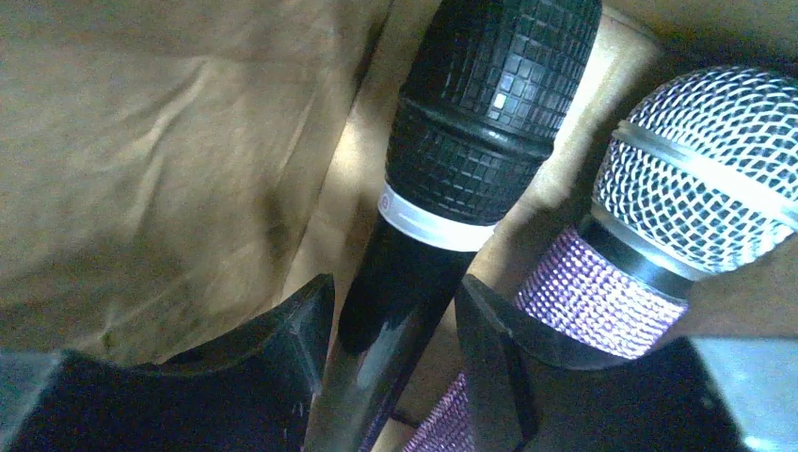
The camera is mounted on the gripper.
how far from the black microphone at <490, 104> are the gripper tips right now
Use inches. Close to 2.9 inches.
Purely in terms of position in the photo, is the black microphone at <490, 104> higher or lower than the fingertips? In the photo, the black microphone at <490, 104> appears higher than the fingertips.
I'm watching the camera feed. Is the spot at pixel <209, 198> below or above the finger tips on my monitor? In the picture, the spot at pixel <209, 198> is above the finger tips.
